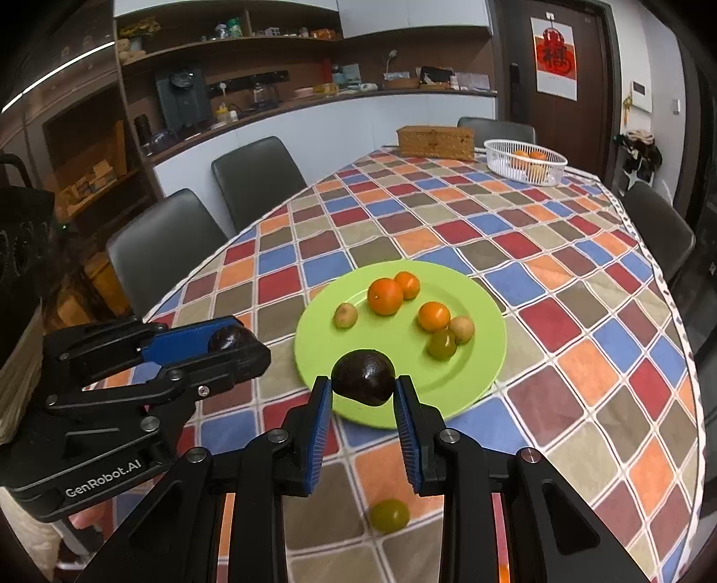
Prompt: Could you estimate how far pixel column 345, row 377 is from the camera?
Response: About 0.117 m.

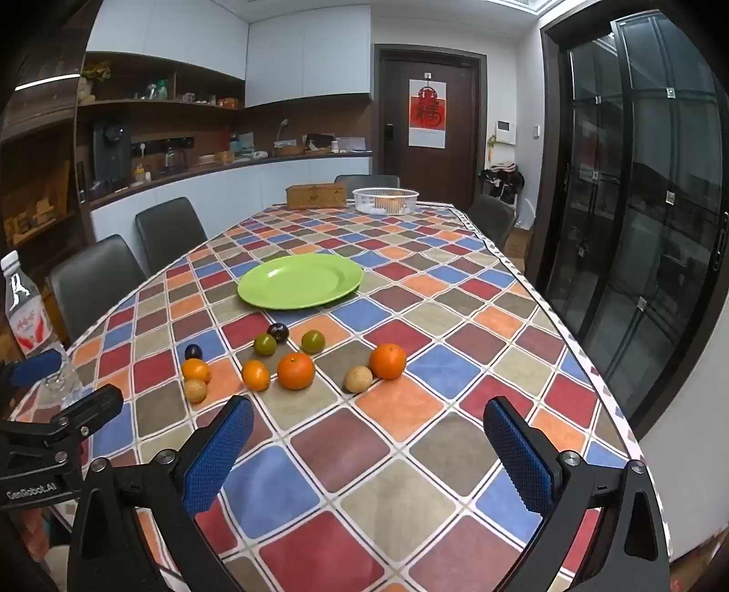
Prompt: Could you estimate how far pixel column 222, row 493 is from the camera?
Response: About 0.176 m.

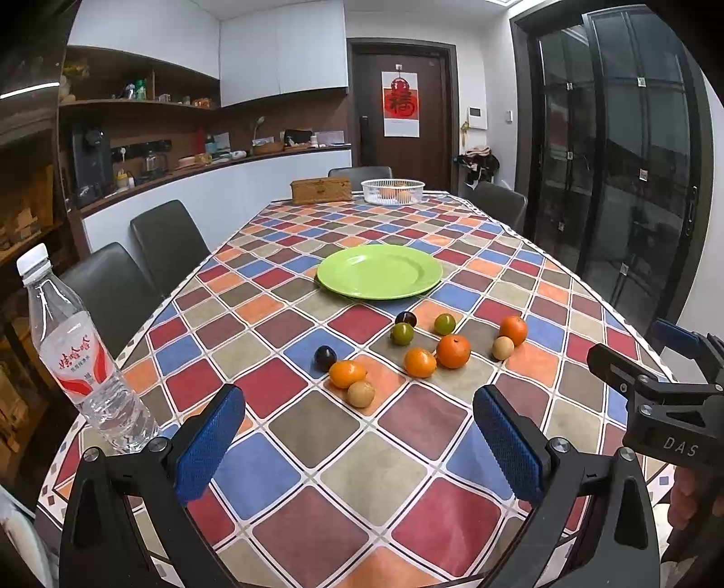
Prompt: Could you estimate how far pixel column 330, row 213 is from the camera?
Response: About 0.946 m.

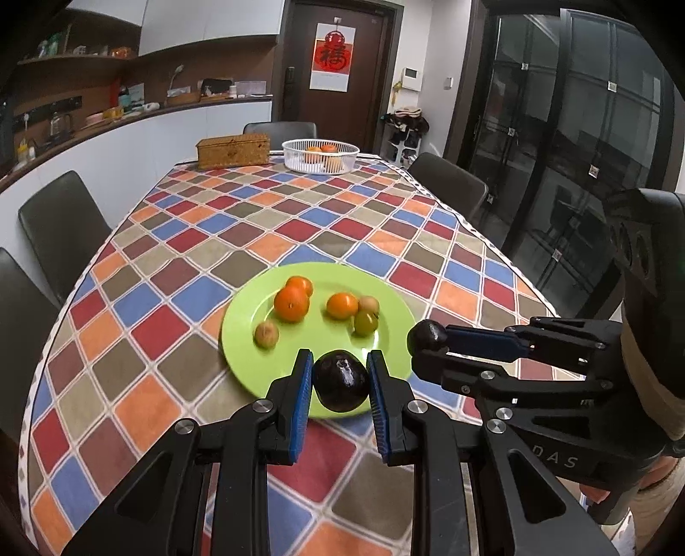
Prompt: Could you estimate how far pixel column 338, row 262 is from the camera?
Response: About 0.415 m.

